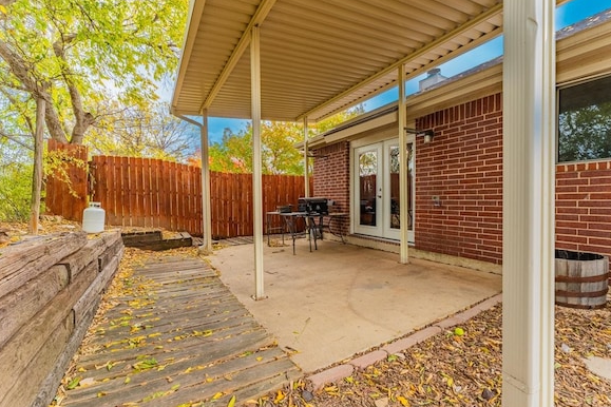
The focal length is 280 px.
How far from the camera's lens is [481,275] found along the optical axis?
3816 mm

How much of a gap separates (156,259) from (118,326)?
2692 millimetres

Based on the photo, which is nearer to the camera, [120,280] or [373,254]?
[120,280]

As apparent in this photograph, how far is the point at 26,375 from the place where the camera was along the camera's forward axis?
1.36 meters

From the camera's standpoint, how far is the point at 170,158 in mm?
13211

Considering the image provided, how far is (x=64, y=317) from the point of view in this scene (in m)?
1.95

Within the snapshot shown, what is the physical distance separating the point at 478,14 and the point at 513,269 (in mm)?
3475

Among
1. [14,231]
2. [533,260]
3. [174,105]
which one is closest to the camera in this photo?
[533,260]

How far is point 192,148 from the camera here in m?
14.4

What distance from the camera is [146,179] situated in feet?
23.7

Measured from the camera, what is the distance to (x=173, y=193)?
7.60 metres

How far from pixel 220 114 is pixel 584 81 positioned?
246 inches

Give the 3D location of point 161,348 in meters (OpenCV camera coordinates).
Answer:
(-1.09, 1.11, 2.15)

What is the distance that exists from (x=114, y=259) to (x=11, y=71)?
2.97 metres

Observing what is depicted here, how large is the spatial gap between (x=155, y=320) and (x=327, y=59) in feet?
13.3

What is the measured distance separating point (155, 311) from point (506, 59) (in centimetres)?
334

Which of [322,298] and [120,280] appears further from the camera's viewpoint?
[120,280]

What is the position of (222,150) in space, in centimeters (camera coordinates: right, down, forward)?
(-459, -292, 1560)

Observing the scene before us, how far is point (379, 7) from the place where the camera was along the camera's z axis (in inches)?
122

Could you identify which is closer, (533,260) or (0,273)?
(533,260)

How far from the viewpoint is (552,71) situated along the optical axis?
1.13m

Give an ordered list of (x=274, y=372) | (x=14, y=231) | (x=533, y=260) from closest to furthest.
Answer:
(x=533, y=260) < (x=274, y=372) < (x=14, y=231)

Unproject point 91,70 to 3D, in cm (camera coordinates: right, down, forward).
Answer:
(-428, -266, 567)
